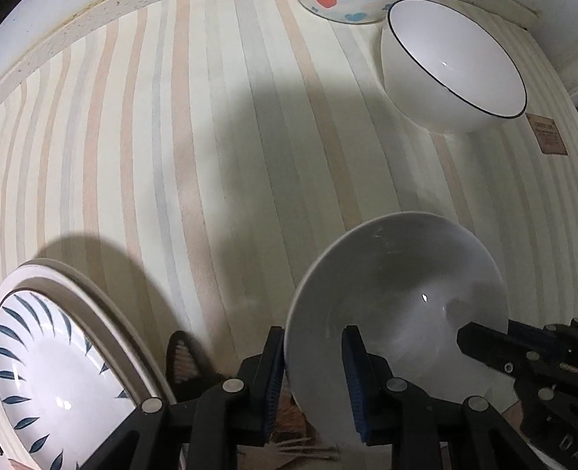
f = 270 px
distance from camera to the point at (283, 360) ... 97 mm
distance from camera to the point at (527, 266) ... 160 mm
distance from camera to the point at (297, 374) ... 101 mm
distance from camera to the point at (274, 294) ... 150 mm
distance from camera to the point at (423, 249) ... 131 mm
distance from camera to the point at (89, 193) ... 154 mm
